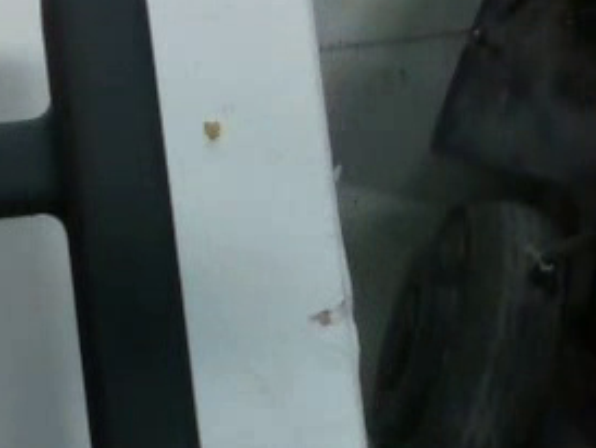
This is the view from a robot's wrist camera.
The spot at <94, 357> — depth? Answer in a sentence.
The camera is separated from the spot at <94, 357> by 17.0cm.
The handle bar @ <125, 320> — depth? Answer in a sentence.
The camera is separated from the handle bar @ <125, 320> by 17.1cm.
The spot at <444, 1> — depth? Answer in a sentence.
The camera is separated from the spot at <444, 1> by 98.1cm.
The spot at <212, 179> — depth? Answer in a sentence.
The camera is separated from the spot at <212, 179> by 23.9cm.
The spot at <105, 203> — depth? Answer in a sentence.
The camera is separated from the spot at <105, 203> by 17.3cm.
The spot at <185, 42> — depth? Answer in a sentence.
The camera is separated from the spot at <185, 42> by 24.2cm.
